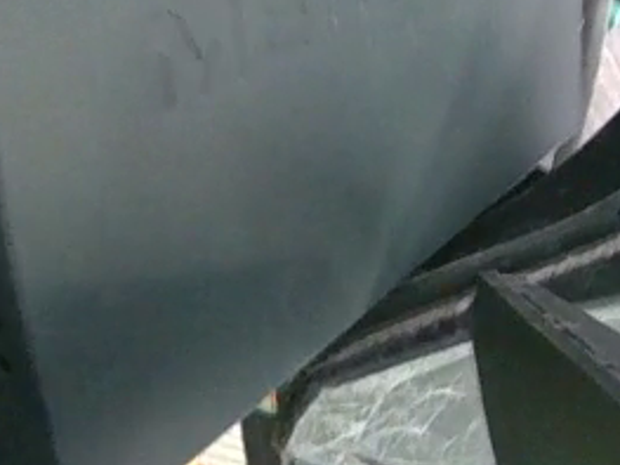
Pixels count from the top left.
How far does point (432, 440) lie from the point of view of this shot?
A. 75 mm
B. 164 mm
B
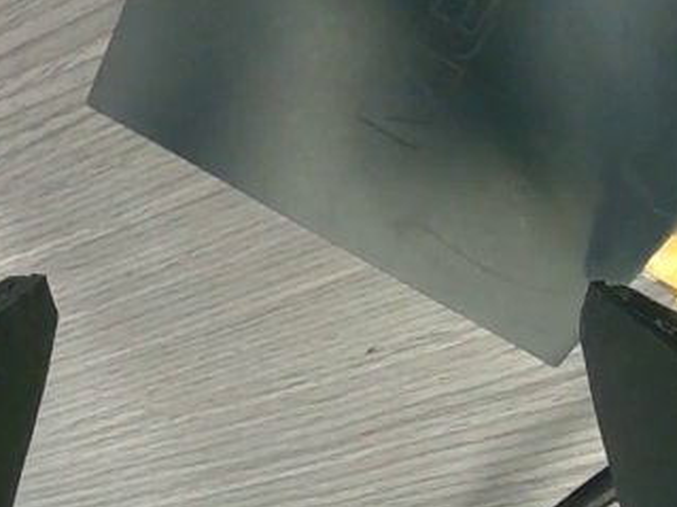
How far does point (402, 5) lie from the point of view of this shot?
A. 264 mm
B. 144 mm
B
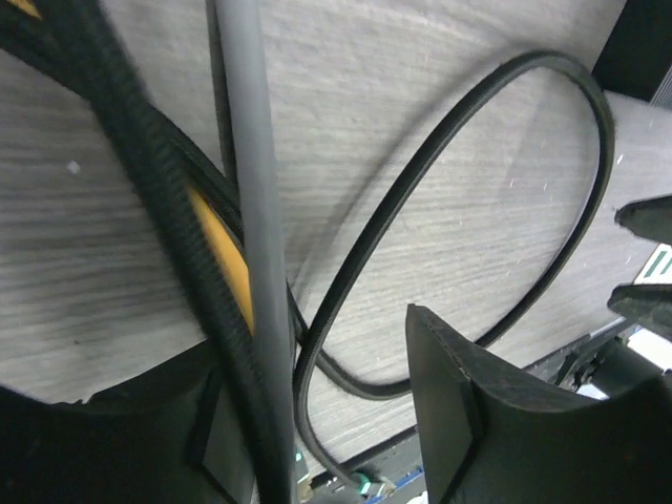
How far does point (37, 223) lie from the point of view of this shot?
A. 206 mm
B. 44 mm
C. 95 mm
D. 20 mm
C
